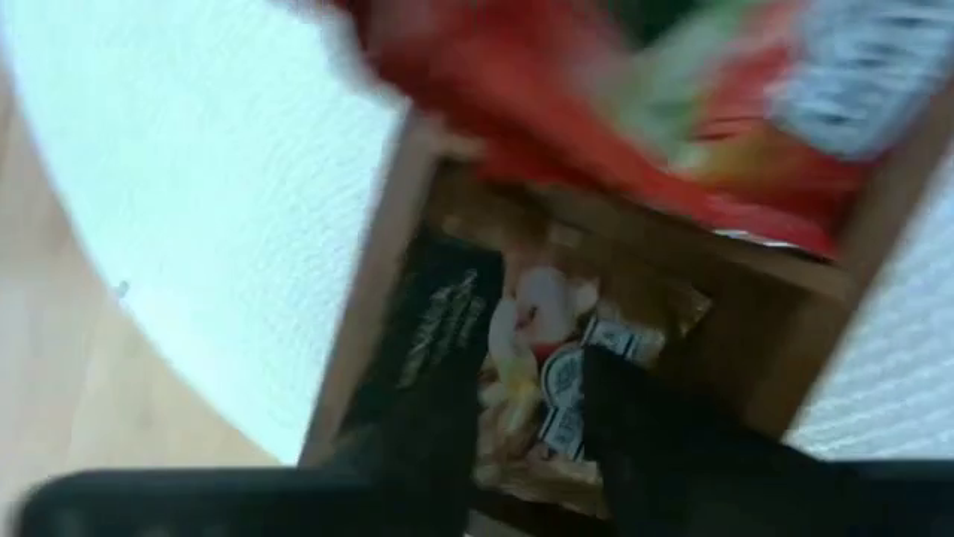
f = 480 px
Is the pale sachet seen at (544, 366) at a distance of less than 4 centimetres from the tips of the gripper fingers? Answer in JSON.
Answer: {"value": true}
